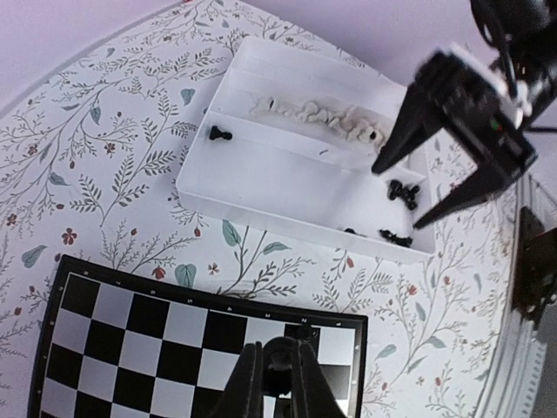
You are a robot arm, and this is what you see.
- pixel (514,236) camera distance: 36.4 centimeters
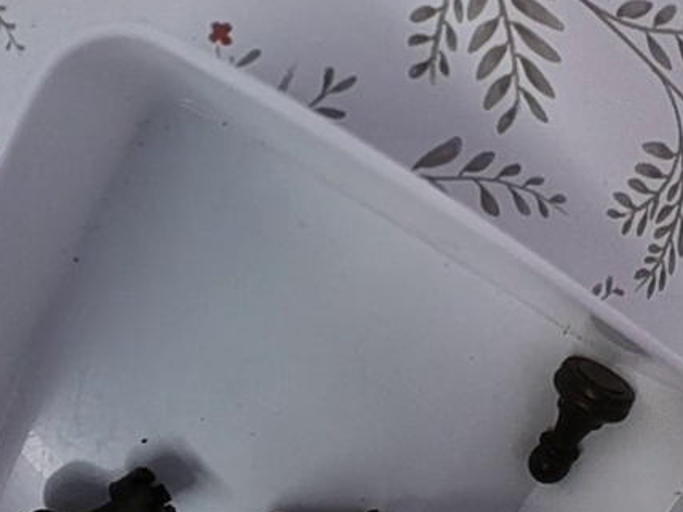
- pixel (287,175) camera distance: 8.5 centimeters
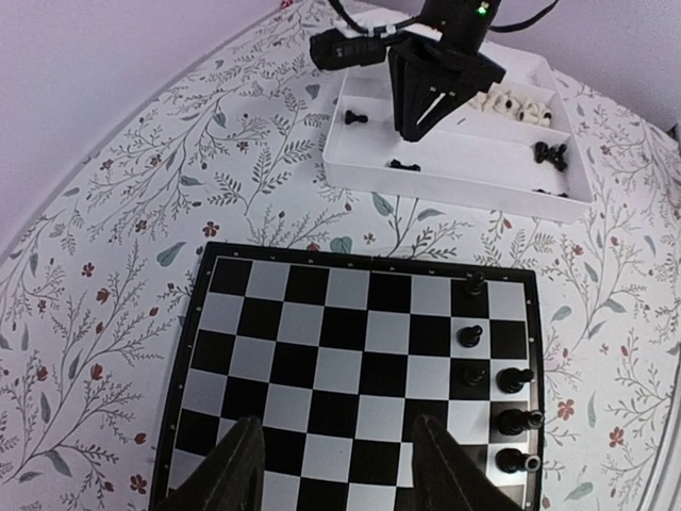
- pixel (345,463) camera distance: 21.5 centimeters
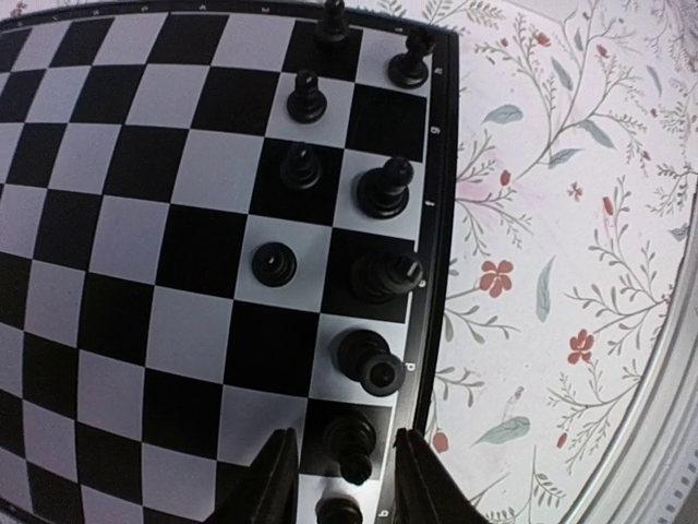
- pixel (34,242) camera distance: 12.2 centimeters
